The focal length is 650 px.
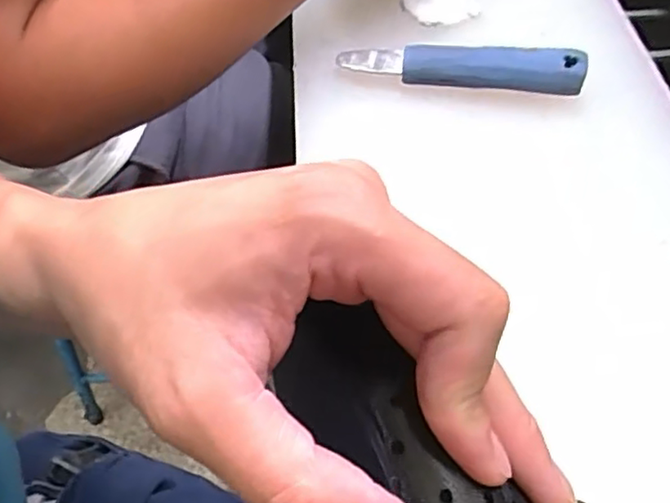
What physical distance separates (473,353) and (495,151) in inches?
13.15

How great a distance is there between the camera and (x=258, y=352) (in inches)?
6.63

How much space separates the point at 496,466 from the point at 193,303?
90 millimetres

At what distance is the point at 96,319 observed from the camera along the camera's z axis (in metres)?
0.17

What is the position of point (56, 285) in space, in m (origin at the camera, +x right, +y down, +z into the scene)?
(-0.079, 0.010, 0.186)

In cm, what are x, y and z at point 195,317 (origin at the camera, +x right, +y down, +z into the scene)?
(-3.5, 1.6, 16.3)

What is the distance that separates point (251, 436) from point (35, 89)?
304 mm

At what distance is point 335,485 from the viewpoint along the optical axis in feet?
0.53

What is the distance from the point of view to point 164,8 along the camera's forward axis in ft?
1.24

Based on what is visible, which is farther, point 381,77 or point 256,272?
point 381,77

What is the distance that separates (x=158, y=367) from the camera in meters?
0.16

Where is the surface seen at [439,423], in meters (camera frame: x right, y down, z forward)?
(0.027, 0.045, 0.169)

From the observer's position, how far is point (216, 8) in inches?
14.88

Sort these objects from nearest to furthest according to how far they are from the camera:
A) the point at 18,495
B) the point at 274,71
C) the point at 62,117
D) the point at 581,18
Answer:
1. the point at 18,495
2. the point at 62,117
3. the point at 581,18
4. the point at 274,71

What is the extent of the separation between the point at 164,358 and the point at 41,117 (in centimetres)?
28.5

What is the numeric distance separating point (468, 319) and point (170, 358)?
0.07 meters

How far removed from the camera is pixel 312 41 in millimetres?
452

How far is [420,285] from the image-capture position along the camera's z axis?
0.519 ft

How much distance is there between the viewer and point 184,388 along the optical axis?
0.16 m

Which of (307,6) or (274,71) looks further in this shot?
(274,71)

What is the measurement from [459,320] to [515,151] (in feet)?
1.10

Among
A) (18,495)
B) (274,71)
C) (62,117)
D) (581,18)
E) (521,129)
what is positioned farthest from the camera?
(274,71)

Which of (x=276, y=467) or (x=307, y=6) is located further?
(x=307, y=6)
